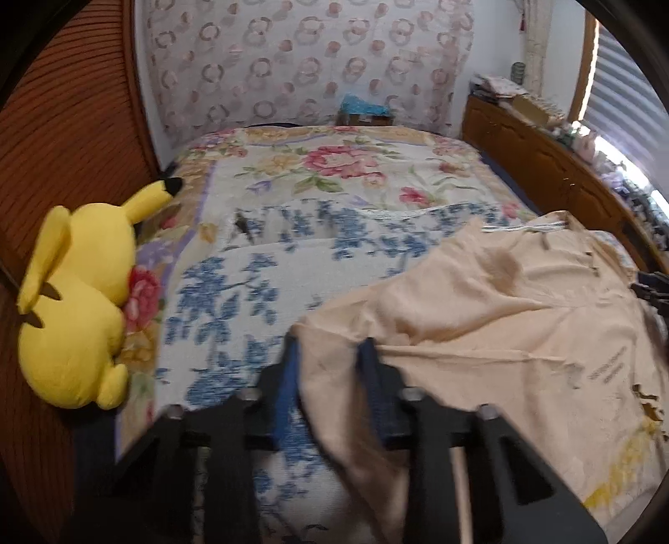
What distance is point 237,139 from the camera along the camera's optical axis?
2.901ft

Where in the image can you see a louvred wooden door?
[63,126]

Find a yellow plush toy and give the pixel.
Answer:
[76,301]

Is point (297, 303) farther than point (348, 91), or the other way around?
point (348, 91)

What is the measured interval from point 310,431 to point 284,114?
186.7 cm

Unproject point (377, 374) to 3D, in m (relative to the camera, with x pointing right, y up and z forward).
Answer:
(0.016, -0.035, 0.087)

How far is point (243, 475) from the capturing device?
1.72 inches

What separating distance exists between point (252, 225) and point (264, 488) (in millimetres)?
460

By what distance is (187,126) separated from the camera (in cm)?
137.8

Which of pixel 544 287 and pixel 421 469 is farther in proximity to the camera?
pixel 544 287

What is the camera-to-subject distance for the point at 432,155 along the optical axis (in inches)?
36.92

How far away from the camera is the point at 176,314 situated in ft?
0.44

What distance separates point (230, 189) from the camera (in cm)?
65.5

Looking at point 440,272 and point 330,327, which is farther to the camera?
point 440,272

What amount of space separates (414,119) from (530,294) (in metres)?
1.96

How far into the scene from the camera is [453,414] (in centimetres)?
6.7

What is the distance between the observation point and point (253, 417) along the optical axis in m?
0.07

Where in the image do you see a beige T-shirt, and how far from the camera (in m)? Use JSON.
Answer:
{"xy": [502, 314], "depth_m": 0.135}

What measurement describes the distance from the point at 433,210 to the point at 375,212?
0.514ft

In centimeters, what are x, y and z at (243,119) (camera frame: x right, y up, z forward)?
(-61.6, 109.4, 145.9)
